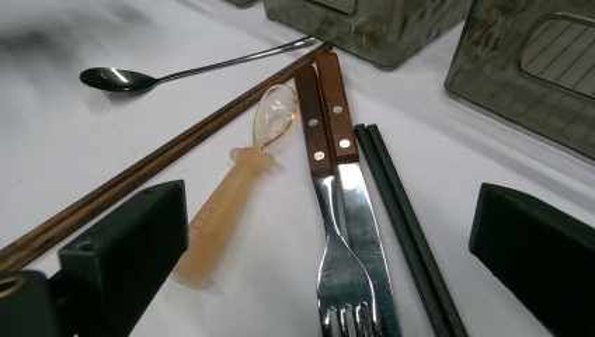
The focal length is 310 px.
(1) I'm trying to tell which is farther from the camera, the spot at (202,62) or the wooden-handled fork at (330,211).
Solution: The spot at (202,62).
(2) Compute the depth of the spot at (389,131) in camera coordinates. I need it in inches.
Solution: 7.3 inches.
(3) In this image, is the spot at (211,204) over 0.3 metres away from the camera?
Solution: No.
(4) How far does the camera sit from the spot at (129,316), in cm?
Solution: 6.4 centimetres.
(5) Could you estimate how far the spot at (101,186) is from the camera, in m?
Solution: 0.176 metres.
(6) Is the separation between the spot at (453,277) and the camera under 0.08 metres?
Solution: No.
